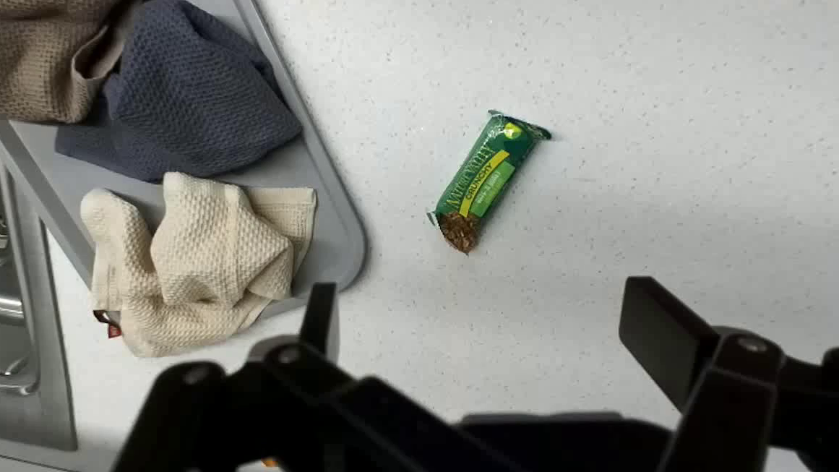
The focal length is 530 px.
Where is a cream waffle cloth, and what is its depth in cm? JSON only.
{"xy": [191, 280], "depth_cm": 46.4}
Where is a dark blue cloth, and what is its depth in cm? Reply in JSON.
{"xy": [191, 116], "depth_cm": 42.7}
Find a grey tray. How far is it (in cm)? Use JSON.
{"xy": [56, 177], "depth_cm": 53.4}
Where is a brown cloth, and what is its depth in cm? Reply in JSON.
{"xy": [34, 42], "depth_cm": 43.8}
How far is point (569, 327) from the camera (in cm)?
51.0
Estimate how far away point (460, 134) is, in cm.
46.2
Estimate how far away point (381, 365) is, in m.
0.560
